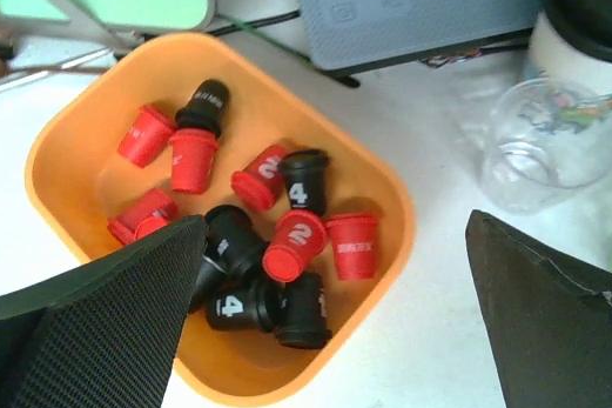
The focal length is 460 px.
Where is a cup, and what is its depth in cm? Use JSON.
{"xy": [300, 239], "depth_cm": 28.8}
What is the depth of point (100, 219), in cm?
33.9
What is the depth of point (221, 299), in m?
0.291
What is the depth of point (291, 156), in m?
0.317
